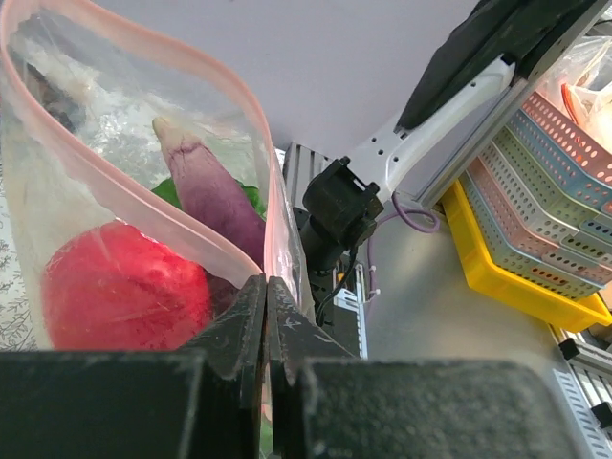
Please determine how far apart pixel (596,54) and pixel (543,129) are. Report lengths in cm. Roughly is fine. Number only.
Answer:
16
What's the camera depth reading for pixel (502,316)? Report lengths in cm. Roughly is fine. Number only.
Answer:
70
I'd like the distance from the camera to pixel (490,254). Report lengths in cm. Roughly is fine. Number only.
Answer:
70
Which is the more distant of pixel (543,129) and pixel (221,260)?
Answer:
pixel (543,129)
